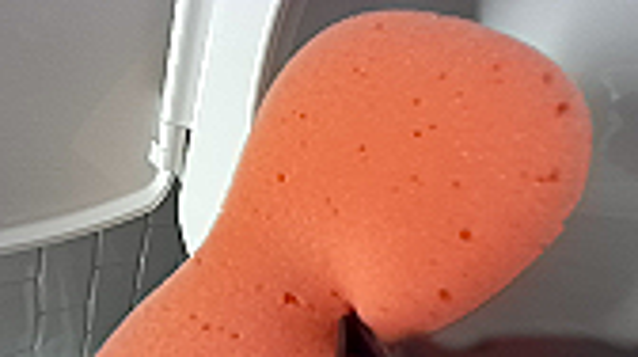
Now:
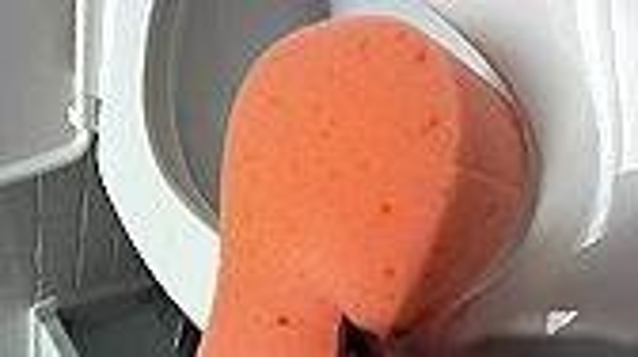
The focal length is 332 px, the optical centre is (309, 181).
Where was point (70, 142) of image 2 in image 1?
[147, 186]
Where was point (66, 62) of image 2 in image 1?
[156, 87]
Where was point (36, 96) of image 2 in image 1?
[116, 128]
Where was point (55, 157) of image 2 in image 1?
[129, 205]
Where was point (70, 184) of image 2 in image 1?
[132, 230]
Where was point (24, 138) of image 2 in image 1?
[96, 180]
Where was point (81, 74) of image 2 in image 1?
[170, 99]
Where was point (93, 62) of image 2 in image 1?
[188, 86]
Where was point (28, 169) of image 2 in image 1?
[96, 219]
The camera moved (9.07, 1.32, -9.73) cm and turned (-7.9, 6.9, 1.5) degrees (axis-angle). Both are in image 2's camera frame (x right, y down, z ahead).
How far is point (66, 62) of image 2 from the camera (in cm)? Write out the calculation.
Same point in image 1: (156, 87)
Lens distortion: small
Corrected for the turn = (156, 87) rotated by (7.9, -6.9, -1.5) degrees = (91, 32)
Disparity in y = 32 − 62 = -30 px
Pixels from centre = 32 − 181 = -149 px
Depth = (focal length × move down − pixels from centre × move ahead) ÷ disparity = (332 × 1.32 − (-149) × (-9.73)) ÷ (-30) = (438.24 − 1449.77) ÷ (-30) = -1011.53 ÷ (-30) = 33.7 cm
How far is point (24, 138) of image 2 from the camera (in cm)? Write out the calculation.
Same point in image 1: (96, 180)
Lens distortion: small
Corrected for the turn = (96, 180) rotated by (7.9, -6.9, -1.5) degrees = (31, 138)
Disparity in x = 31 − 24 = 7 px, too small to triangulate
Depth ≈ 34.2 cm
